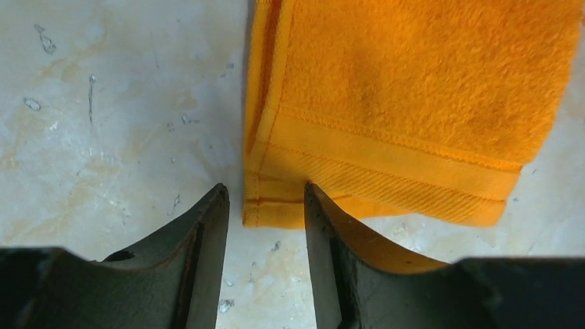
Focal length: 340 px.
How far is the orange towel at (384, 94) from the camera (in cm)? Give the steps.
Actual span ≈ 12.5 cm
Endpoints: (246, 94), (561, 94)
Span in the image = 561 - 246 = 315 px
Distance = focal length · actual span / span in the image = 340 · 12.5 / 315 = 13.5 cm
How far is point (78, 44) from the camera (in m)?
0.124
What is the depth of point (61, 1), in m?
0.119
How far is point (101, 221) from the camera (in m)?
0.150
